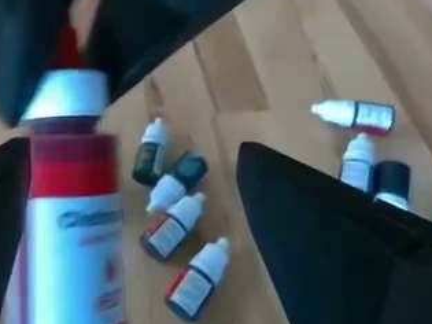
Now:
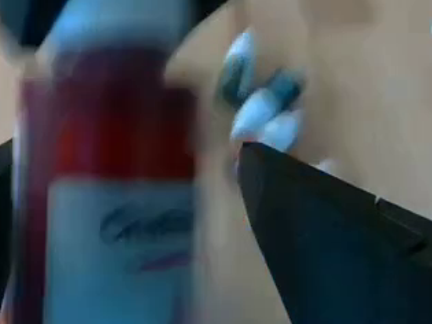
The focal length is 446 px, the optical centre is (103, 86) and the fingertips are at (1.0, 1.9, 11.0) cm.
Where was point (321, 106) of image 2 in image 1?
[221, 185]
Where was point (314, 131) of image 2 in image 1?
[213, 211]
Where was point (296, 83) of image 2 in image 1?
[199, 165]
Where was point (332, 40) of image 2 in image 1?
[231, 118]
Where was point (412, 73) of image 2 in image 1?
[296, 150]
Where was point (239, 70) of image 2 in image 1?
[151, 156]
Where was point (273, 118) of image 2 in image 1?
[180, 200]
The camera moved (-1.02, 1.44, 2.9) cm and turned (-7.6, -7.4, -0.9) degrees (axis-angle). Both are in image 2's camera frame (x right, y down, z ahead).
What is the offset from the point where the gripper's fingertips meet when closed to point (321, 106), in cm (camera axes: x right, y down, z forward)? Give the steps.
Same point in image 1: (221, 185)
Lens distortion: small
With the camera's turn undone = (221, 185) rotated by (7.6, 7.4, 0.9) degrees = (281, 130)
Shift in x = 281 - 321 = -40 px
Pixels from centre = 281 - 103 = 178 px
Depth = (focal length * move right - pixels from centre * move ahead) / shift = (446 * (-1.02) - 178 * 2.9) / (-40) = (-454.92 - 516.2) / (-40) = -971.12 / (-40) = 24.3 cm
Right of the camera = (x - centre x) * depth / focal length = (321 - 103) * 24.3 / 446 = 11.9 cm
Down from the camera = (y - centre y) * depth / focal length = (106 - 86) * 24.3 / 446 = 1.1 cm
Offset = (right, down, depth) - fingertips = (11.9, 1.1, 24.3) - (1.0, 1.9, 11.0) = (10.9, -0.8, 13.3) cm
Between the fingers? no
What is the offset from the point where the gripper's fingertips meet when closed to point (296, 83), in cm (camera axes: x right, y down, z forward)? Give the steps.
Same point in image 1: (199, 165)
Lens distortion: small
With the camera's turn undone = (199, 165) rotated by (7.6, 7.4, 0.9) degrees = (259, 109)
Shift in x = 259 - 296 = -37 px
Pixels from centre = 259 - 103 = 156 px
Depth = (focal length * move right - pixels from centre * move ahead) / shift = (446 * (-1.02) - 156 * 2.9) / (-37) = (-454.92 - 452.4) / (-37) = -907.32 / (-37) = 24.5 cm
Right of the camera = (x - centre x) * depth / focal length = (296 - 103) * 24.5 / 446 = 10.6 cm
Down from the camera = (y - centre y) * depth / focal length = (83 - 86) * 24.5 / 446 = -0.2 cm
Offset = (right, down, depth) - fingertips = (10.6, -0.2, 24.5) - (1.0, 1.9, 11.0) = (9.6, -2.1, 13.5) cm
Between the fingers? no
